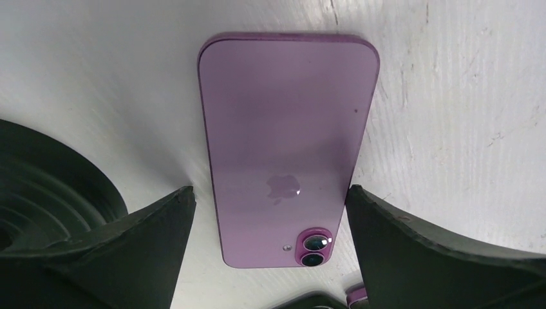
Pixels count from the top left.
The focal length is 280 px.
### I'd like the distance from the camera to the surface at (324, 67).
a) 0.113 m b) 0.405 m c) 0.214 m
a) 0.113 m

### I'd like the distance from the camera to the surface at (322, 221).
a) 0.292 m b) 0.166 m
b) 0.166 m

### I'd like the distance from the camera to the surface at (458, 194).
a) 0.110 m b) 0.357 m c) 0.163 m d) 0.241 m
c) 0.163 m

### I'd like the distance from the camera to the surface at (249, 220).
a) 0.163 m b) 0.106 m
a) 0.163 m

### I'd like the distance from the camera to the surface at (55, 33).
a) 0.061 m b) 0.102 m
b) 0.102 m

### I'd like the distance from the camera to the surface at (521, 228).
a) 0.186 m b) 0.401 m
a) 0.186 m

